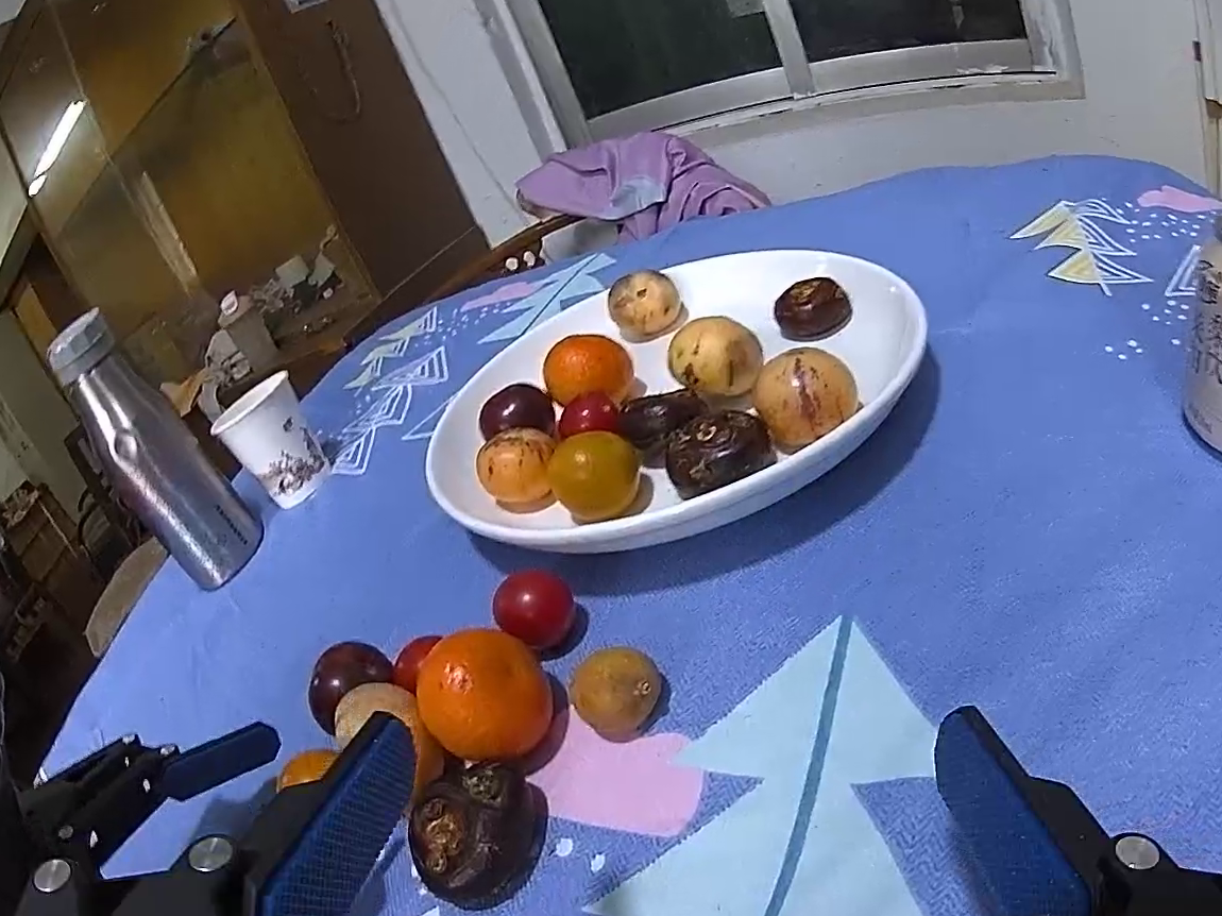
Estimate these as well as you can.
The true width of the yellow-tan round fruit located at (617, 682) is 2.8cm.
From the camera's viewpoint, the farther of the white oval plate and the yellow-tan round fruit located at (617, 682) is the white oval plate.
